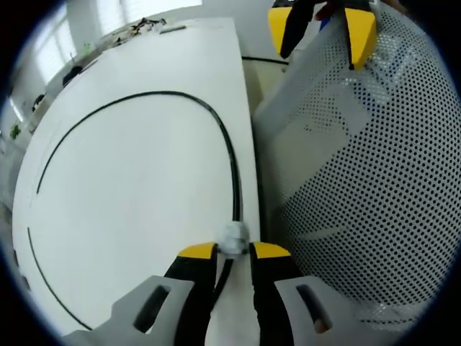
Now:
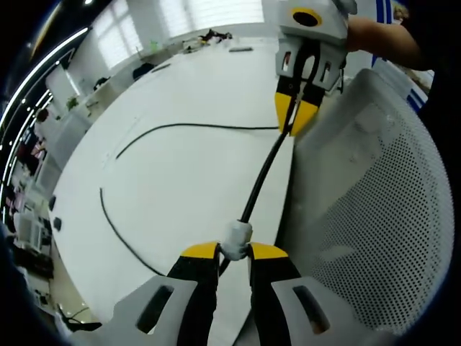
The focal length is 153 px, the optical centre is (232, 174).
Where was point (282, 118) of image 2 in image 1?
moved
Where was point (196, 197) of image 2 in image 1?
[109, 235]
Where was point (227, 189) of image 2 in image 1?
[151, 212]
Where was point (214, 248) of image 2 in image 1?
on the gripper
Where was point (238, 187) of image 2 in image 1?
[167, 205]
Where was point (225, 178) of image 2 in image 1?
[143, 192]
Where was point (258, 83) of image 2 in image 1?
[190, 51]
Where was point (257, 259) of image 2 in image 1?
on the gripper
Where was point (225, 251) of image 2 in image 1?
on the gripper
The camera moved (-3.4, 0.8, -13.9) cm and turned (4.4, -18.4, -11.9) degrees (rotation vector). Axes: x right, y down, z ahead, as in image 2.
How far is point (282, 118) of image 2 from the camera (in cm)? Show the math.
Same point in image 1: it moved, so can't triangulate
Estimated depth ≈ 16.4 cm
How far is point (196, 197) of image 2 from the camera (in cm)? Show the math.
Same point in image 1: (109, 235)
Lens distortion: too large to triangulate
Estimated depth ≈ 28.8 cm
